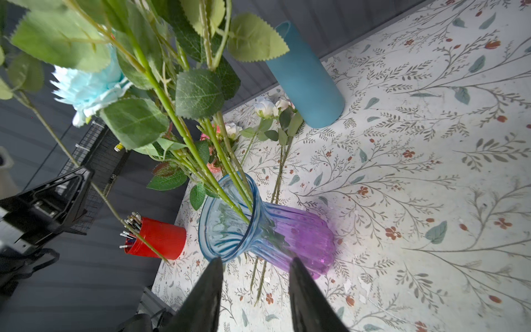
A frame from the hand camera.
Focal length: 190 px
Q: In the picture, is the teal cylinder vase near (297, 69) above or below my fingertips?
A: In the picture, the teal cylinder vase near (297, 69) is above the fingertips.
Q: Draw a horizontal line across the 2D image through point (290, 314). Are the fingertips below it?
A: No.
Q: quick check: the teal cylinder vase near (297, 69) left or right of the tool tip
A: Pretty sure it's right.
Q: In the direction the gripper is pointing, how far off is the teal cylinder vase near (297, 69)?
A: Estimated 12.4 inches.
